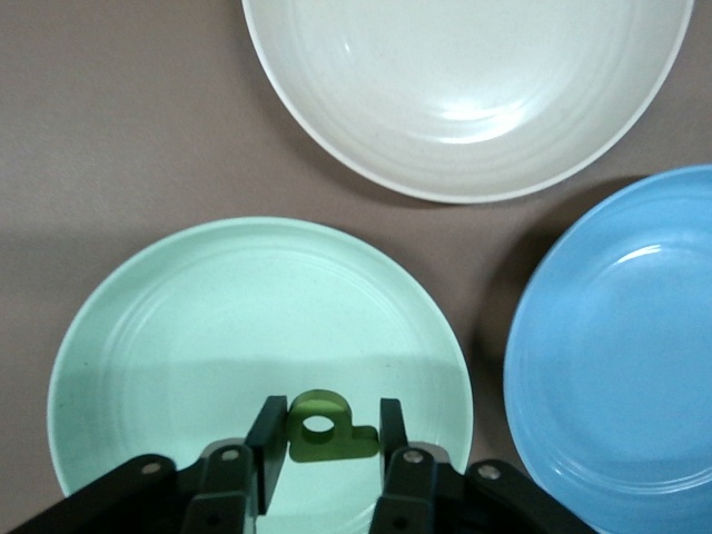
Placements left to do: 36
Depth estimate for the spot at pixel column 466, row 188, please. Answer in a sentence.

The spot at pixel column 466, row 188 lies at roughly 20.2 centimeters from the camera.

What's the distance from my viewpoint to the spot at pixel column 275, row 108? Answer in a sentence.

Relative to the camera, the spot at pixel column 275, row 108 sits at a depth of 21.0 centimeters.

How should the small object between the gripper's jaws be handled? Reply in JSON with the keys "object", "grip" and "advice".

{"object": "small olive-green piece with a round hole", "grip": "gentle but firm, from its two sides", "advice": "Keep it steady between the jaws and lower it before letting go."}

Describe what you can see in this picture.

Three round dishes, one white, one mint green and one light blue, sit on a brownish-grey surface. A black gripper reaches in from the bottom and has a small olive-green piece with a round hole between its jaws. Some of the dishes run past the edge of the picture.

Depth reading at the plate located at column 168, row 335? Answer in a sentence.

From the viewpoint of this photo, the plate located at column 168, row 335 is 21.3 centimeters away.

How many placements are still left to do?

36 placements

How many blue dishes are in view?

There is one blue dish.

The spot at pixel column 405, row 99 and the plate located at column 168, row 335: distance? Answer in a sentence.

The actual distance between the spot at pixel column 405, row 99 and the plate located at column 168, row 335 is close to 16.3 centimeters.

